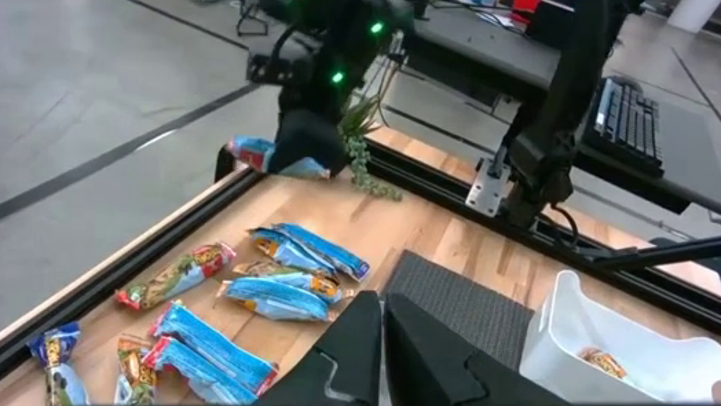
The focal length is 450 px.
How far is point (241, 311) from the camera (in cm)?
47.6
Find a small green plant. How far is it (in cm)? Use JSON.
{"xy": [357, 124], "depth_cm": 68.3}
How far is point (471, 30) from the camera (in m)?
1.009
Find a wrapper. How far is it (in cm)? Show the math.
Position in the image: (197, 264)
Endpoints: (127, 305), (230, 247)
Apparent span = sqrt((230 - 127)**2 + (305 - 247)**2) = 118 px
Real span ~ 12.5 cm
Depth = focal length * real span / apparent span = 450 * 12.5 / 118 = 47.7 cm
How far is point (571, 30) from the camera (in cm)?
52.8
